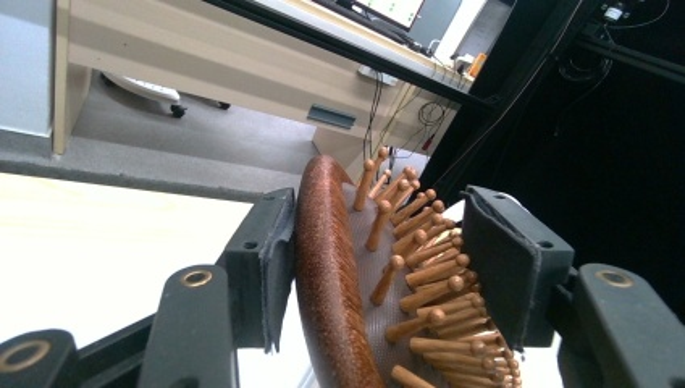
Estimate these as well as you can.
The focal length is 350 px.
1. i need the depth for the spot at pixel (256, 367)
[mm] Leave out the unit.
214
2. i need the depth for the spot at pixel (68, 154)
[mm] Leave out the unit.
1159
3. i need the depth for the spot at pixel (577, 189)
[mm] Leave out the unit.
1223
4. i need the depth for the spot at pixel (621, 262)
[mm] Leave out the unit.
1092
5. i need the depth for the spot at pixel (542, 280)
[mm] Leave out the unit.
72
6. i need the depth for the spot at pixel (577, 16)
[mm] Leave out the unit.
1110
